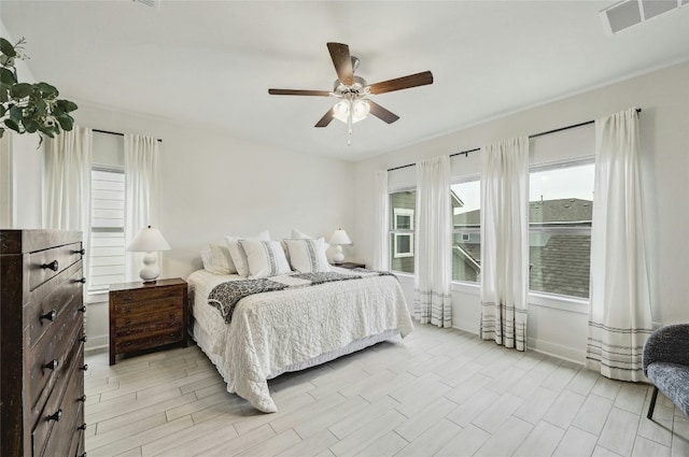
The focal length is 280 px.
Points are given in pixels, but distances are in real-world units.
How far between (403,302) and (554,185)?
204cm

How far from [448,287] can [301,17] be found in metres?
3.31

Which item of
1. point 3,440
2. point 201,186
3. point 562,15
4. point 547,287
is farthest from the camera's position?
point 201,186

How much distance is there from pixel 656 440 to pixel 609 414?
0.25 meters

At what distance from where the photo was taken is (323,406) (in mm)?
2059

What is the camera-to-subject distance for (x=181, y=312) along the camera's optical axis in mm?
2998

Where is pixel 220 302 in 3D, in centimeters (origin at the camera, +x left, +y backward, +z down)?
(102, -232, 61)

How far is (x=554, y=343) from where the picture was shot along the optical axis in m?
2.89

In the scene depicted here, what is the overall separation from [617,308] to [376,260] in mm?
2935

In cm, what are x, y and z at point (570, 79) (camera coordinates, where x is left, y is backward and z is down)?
(-198, -249, -131)

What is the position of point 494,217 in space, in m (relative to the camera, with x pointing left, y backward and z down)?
(-1.72, -3.25, -0.12)

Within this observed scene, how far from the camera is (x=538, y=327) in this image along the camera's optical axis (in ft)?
9.84

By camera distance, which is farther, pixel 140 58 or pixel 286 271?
pixel 286 271

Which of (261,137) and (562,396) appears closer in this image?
(562,396)

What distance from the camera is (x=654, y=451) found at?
1640mm

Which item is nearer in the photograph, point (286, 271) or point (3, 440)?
point (3, 440)

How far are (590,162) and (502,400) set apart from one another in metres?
2.36

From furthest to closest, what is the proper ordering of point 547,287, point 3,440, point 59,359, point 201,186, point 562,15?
point 201,186 > point 547,287 > point 562,15 > point 59,359 > point 3,440

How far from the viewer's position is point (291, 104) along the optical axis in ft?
9.62

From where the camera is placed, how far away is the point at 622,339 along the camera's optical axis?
2379 mm

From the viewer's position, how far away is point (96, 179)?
10.2ft

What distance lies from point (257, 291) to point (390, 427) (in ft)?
4.47

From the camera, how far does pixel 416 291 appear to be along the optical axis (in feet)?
13.5
